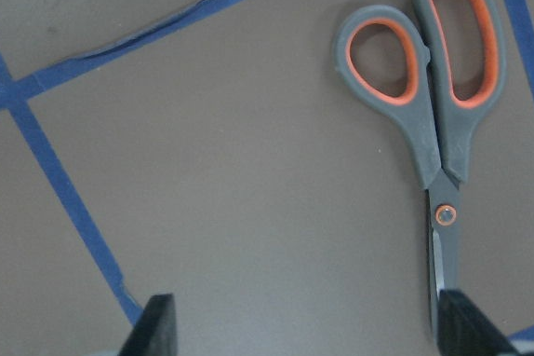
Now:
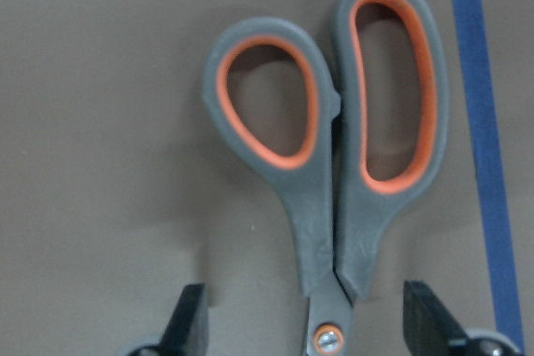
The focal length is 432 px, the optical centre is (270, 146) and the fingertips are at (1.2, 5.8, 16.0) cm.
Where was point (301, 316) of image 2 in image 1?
[422, 204]
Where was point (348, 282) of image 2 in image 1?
[453, 173]
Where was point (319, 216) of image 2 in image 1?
[428, 132]
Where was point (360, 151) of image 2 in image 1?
[448, 82]
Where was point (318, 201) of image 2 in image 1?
[425, 122]
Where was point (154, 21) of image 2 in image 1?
[292, 24]
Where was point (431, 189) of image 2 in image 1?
[500, 98]
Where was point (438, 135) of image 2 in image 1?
[500, 60]
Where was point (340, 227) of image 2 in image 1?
[442, 137]
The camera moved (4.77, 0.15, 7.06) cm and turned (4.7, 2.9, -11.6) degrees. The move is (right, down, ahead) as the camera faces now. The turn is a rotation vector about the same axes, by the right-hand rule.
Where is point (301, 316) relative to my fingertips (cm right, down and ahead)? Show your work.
In image 1: (422, 204)
Lens distortion: small
With the camera's turn undone = (422, 204) rotated by (-4.7, -2.9, 11.6) degrees = (382, 267)
Shift in x = 382 - 301 = 81 px
Pixels from centre = 382 - 270 = 112 px
Depth = (focal length * move right - pixels from centre * move ahead) / shift = (432 * 4.77 - 112 * 7.06) / 81 = (2060.64 - 790.72) / 81 = 1269.92 / 81 = 15.7 cm
Right of the camera = (x - centre x) * depth / focal length = (301 - 270) * 15.7 / 432 = 1.1 cm
Down from the camera = (y - centre y) * depth / focal length = (316 - 146) * 15.7 / 432 = 6.2 cm
Offset = (right, down, depth) - fingertips = (1.1, 6.2, 15.7) - (1.2, 5.8, 16.0) = (-0.1, 0.4, -0.3) cm
Between the fingers? yes
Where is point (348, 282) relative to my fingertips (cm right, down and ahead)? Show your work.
In image 1: (453, 173)
Lens distortion: small
With the camera's turn undone = (453, 173) rotated by (-4.7, -2.9, 11.6) degrees = (417, 242)
Shift in x = 417 - 348 = 69 px
Pixels from centre = 417 - 270 = 147 px
Depth = (focal length * move right - pixels from centre * move ahead) / shift = (432 * 4.77 - 147 * 7.06) / 69 = (2060.64 - 1037.82) / 69 = 1022.82 / 69 = 14.8 cm
Right of the camera = (x - centre x) * depth / focal length = (348 - 270) * 14.8 / 432 = 2.7 cm
Down from the camera = (y - centre y) * depth / focal length = (282 - 146) * 14.8 / 432 = 4.7 cm
Offset = (right, down, depth) - fingertips = (2.7, 4.7, 14.8) - (1.2, 5.8, 16.0) = (1.5, -1.1, -1.2) cm
Between the fingers? maybe
